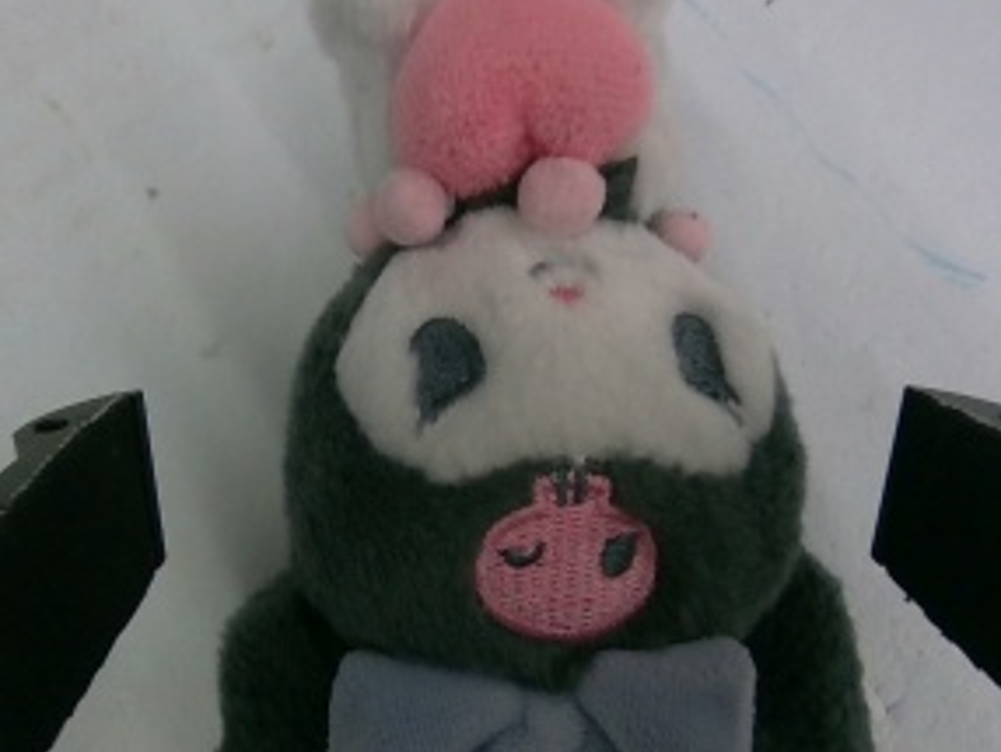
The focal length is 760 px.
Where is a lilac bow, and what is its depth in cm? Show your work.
Location: (453, 739)
Edge pixels: (330, 724), (750, 724)
Apparent size = 750 - 330 = 420 px
True size: about 4.5 cm
Depth = focal length * true size / apparent size = 760 * 4.5 / 420 = 8.1 cm
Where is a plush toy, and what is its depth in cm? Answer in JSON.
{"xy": [544, 631], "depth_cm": 8.0}
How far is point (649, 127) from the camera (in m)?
0.087
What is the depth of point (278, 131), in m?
0.141
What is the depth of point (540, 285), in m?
0.082
